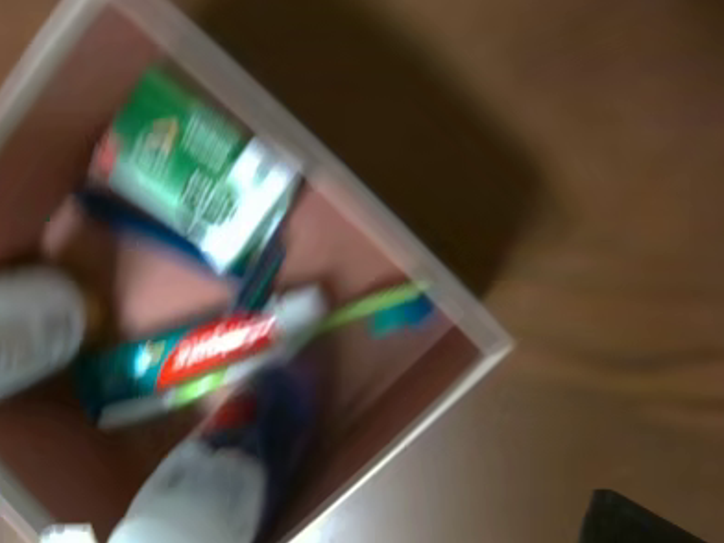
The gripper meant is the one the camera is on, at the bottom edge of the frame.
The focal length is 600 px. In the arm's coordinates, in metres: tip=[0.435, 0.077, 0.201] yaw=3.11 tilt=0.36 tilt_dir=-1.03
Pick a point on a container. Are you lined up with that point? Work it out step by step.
Container: pixel (71, 471)
Spot straight below the gripper: (366, 334)
Offset right in the picture ≈ -0.143 m
Offset up in the picture ≈ -0.071 m
Picture right, in the arm's axes = (cos(yaw), sin(yaw)) = (cos(3.11), sin(3.11)) = (-1.000, 0.032)
Picture up, in the arm's axes = (-sin(yaw), cos(yaw)) = (-0.032, -1.000)
Move = offset right × picture right + offset up × picture up = -0.143 × (-1.000, 0.032) + (-0.071) × (-0.032, -1.000) = (0.145, 0.066) m
New position = tip + move = (0.435, 0.077) + (0.145, 0.066) = (0.580, 0.143) m
Length of the move = √(0.145² + 0.066²) = 0.159 m
Lined up (within 0.02 m)? 0.159 ≥ 0.02, so no
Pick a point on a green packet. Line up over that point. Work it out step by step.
Green packet: pixel (209, 180)
Spot straight below the gripper: (366, 334)
Offset right in the picture ≈ -0.070 m
Offset up in the picture ≈ 0.072 m
Picture right, in the arm's axes = (cos(yaw), sin(yaw)) = (cos(3.11), sin(3.11)) = (-1.000, 0.032)
Picture up, in the arm's axes = (-sin(yaw), cos(yaw)) = (-0.032, -1.000)
Move = offset right × picture right + offset up × picture up = -0.070 × (-1.000, 0.032) + 0.072 × (-0.032, -1.000) = (0.068, -0.074) m
New position = tip + move = (0.435, 0.077) + (0.068, -0.074) = (0.503, 0.003) m
Length of the move = √(0.068² + (-0.074)²) = 0.100 m
Lined up before moving (within 0.02 m)? 0.100 ≥ 0.02, so no
